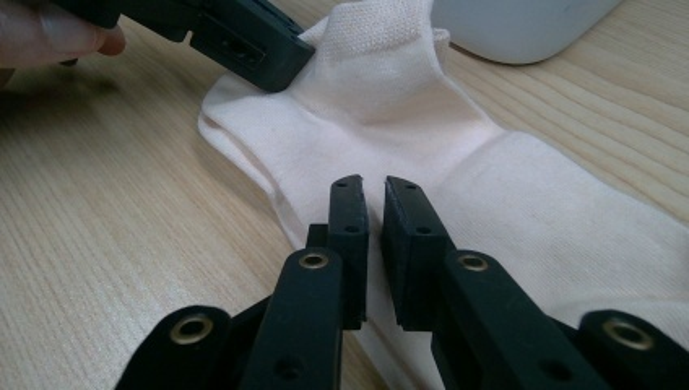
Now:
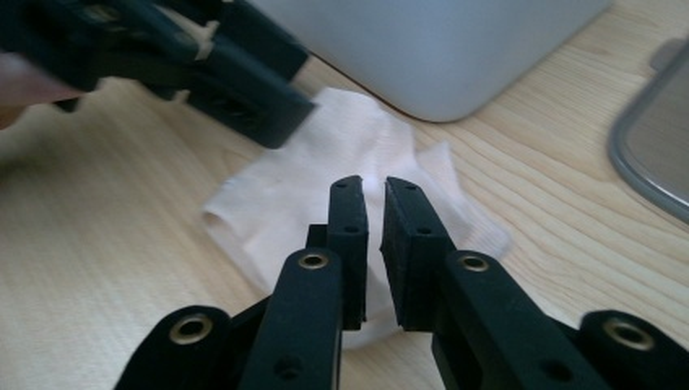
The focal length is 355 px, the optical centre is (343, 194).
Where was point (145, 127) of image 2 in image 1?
[162, 79]
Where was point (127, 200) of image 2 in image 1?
[145, 164]
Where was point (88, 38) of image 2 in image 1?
moved
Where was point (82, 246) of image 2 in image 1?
[94, 219]
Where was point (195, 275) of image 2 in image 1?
[235, 253]
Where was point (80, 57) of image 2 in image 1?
moved
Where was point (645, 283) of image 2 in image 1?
out of view
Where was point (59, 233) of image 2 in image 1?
[66, 204]
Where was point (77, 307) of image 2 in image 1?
[91, 294]
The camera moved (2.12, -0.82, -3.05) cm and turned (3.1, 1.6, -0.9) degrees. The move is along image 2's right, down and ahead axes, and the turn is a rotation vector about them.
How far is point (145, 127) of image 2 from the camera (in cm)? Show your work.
In image 1: (162, 79)
Lens distortion: small
Without the rotation = (162, 79) rotated by (-3.1, -1.6, 0.9) degrees = (154, 95)
Disparity in y = 95 − 127 = -32 px
Pixels from centre = 95 − 194 = -99 px
Depth = (focal length × move down − pixels from centre × move ahead) ÷ disparity = (355 × (-0.82) − (-99) × (-3.05)) ÷ (-32) = (-291.1 − 301.95) ÷ (-32) = -593.05 ÷ (-32) = 18.5 cm
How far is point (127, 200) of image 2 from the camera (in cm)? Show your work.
In image 1: (145, 164)
Lens distortion: small
Without the rotation = (145, 164) rotated by (-3.1, -1.6, 0.9) degrees = (133, 180)
Disparity in y = 180 − 200 = -20 px
Pixels from centre = 180 − 194 = -14 px
Depth = (focal length × move down − pixels from centre × move ahead) ÷ disparity = (355 × (-0.82) − (-14) × (-3.05)) ÷ (-20) = (-291.1 − 42.7) ÷ (-20) = -333.8 ÷ (-20) = 16.7 cm
